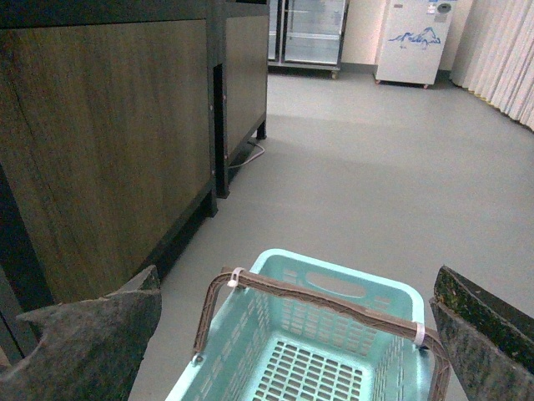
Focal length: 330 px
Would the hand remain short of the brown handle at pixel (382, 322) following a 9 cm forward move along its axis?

yes

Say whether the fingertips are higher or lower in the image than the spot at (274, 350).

The fingertips are higher in the image.

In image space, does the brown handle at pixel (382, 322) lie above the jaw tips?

No.

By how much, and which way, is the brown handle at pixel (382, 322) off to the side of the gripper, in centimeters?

My estimate is 11.1 cm right.

